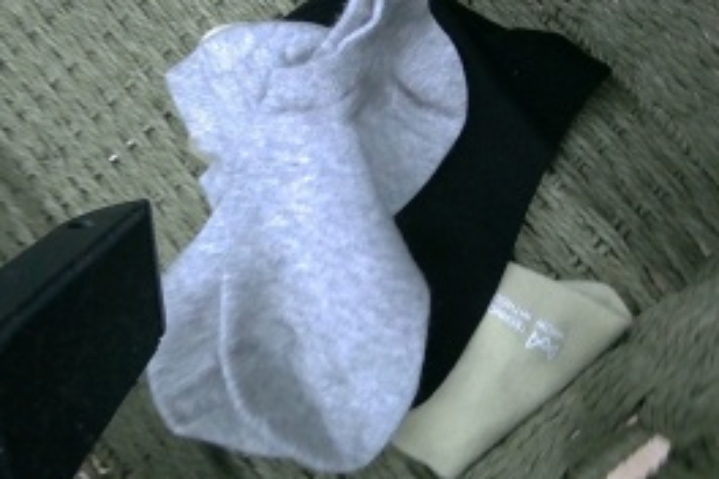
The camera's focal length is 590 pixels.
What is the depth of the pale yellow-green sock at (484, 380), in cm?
20.8
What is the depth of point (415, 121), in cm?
20.7
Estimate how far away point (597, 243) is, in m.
0.223
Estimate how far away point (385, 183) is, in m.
0.202
